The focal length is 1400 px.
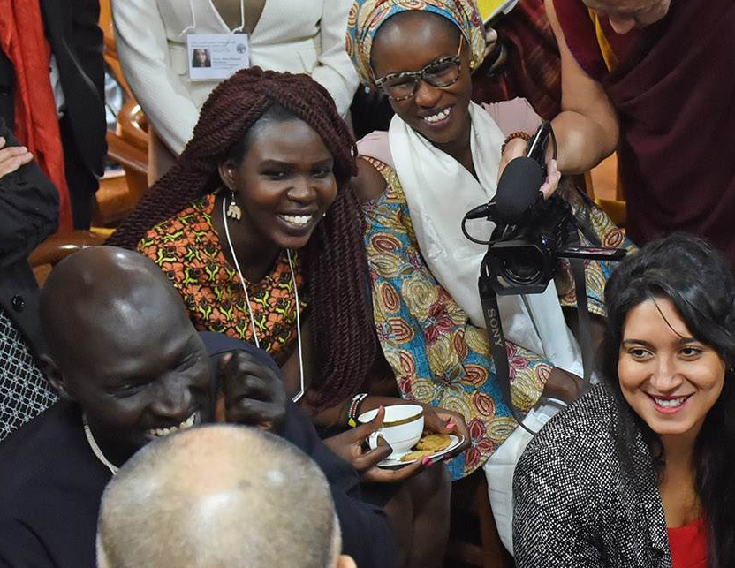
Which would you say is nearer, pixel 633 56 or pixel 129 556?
pixel 129 556

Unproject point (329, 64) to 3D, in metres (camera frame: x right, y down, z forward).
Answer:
(-0.08, -0.49, 3.11)

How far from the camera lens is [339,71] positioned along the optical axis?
3.10 metres

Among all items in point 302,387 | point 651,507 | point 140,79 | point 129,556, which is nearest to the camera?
point 129,556

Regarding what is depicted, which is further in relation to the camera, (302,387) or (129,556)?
(302,387)

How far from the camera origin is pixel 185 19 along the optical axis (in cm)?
311

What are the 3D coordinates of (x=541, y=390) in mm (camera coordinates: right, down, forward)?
(337, 207, 2691)

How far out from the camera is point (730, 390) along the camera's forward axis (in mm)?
2267

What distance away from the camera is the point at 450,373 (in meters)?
2.69

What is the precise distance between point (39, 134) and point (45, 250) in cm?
28

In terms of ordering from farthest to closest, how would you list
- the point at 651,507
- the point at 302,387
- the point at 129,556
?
the point at 302,387 → the point at 651,507 → the point at 129,556

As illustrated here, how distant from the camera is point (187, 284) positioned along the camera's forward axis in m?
2.51

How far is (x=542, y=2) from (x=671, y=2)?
378mm

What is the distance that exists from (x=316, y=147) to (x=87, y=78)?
0.91 metres

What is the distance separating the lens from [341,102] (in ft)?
9.93

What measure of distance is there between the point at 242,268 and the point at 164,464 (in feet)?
4.34

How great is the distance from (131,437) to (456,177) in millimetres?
1001

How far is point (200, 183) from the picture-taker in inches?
101

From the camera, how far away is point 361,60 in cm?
274

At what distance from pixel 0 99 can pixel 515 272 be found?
115cm

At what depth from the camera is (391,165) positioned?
2.78 m

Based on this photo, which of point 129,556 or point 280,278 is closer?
point 129,556

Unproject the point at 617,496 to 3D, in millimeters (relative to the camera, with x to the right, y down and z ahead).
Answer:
(399, 339, 2207)
